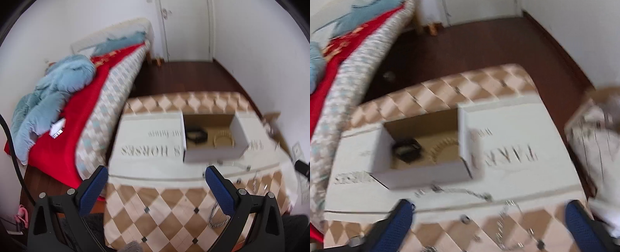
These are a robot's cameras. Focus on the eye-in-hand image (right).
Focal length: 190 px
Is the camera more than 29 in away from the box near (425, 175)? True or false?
False
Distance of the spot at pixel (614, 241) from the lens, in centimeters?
It's about 5.3 cm away.
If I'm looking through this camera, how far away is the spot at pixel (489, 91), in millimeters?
It's roughly 474 mm from the lens.
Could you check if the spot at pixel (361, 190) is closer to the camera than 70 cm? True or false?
True
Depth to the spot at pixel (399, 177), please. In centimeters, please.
It's roughly 31.5 cm from the lens.
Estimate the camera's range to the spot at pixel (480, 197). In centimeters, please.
Roughly 31.0 cm.
